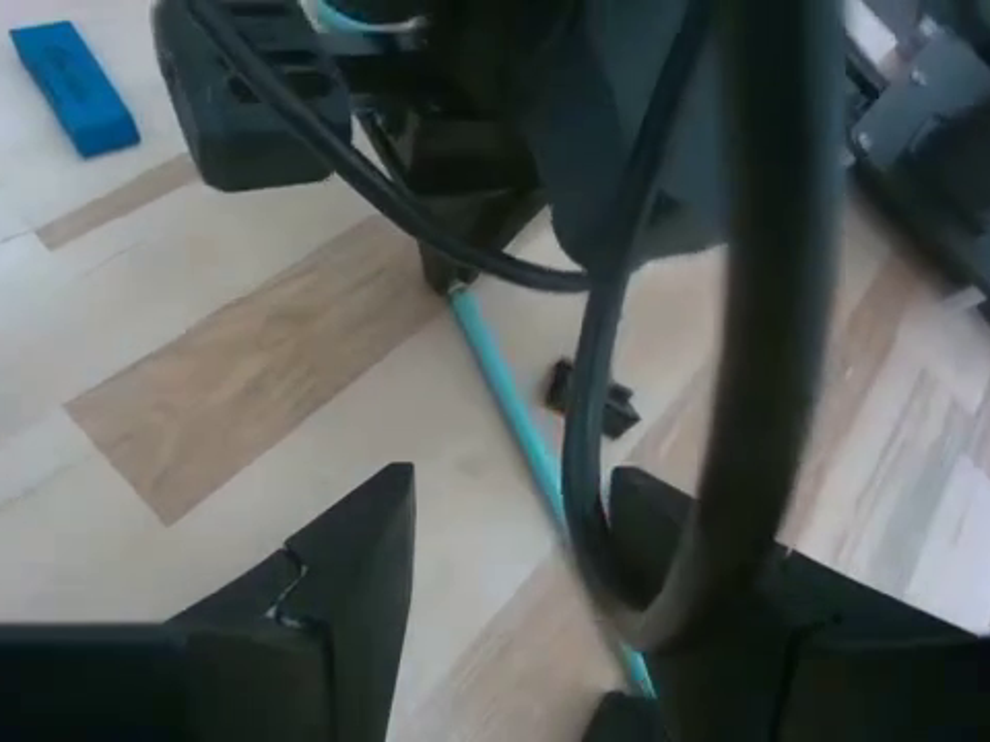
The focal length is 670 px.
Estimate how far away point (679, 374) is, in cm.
28.4
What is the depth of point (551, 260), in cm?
28.0
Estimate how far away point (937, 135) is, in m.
0.377
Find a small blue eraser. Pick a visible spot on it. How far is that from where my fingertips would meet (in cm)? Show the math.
Where the fingertips would meet: at (519, 490), depth ≈ 10.9 cm
Small blue eraser: at (58, 58), depth ≈ 22.1 cm
Forward = object depth − fingertip depth = 22.1 − 10.9 = 11.2 cm
Right of the fingertips ≈ -14.2 cm
Down from the fingertips ≈ -12.4 cm
Distance = √(forward² + right² + down²) = √(11.2² + (-14.2)² + (-12.4)²) = 21.9 cm
